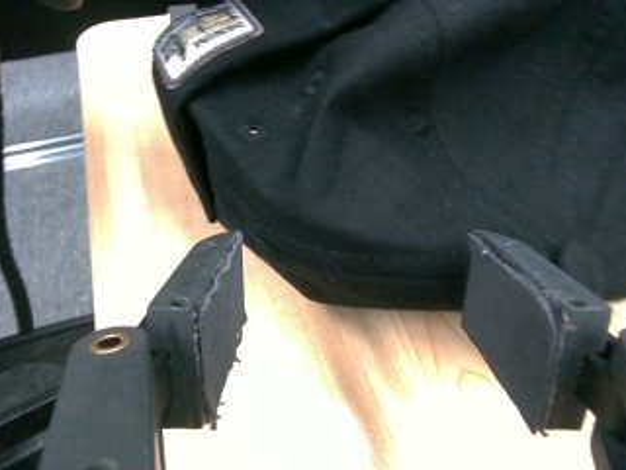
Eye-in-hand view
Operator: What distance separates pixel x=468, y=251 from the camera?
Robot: Around 10.4 centimetres.
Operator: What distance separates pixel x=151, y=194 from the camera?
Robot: Around 20.3 centimetres.
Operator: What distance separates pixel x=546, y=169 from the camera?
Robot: Around 13.9 centimetres.
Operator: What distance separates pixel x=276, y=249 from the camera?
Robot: Around 13.3 centimetres.
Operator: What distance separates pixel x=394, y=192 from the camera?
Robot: Around 13.1 centimetres.
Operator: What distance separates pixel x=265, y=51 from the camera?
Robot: Around 14.3 centimetres.
